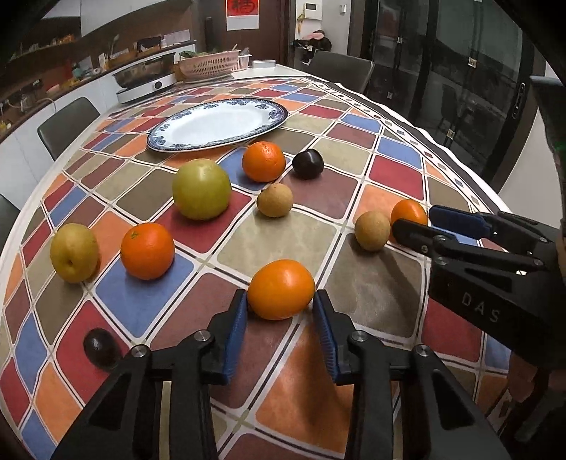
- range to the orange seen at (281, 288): 10 cm.
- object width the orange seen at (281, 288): 4 cm.
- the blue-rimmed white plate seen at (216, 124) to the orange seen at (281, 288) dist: 29 cm.
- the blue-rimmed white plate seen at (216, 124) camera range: 29 cm.
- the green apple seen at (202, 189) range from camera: 14 cm.
